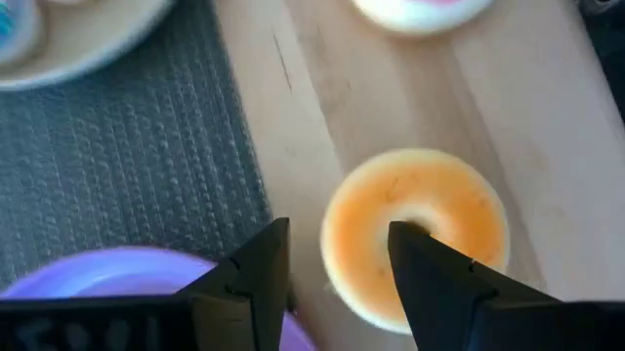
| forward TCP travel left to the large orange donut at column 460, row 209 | 0.033 m |
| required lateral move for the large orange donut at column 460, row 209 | right |
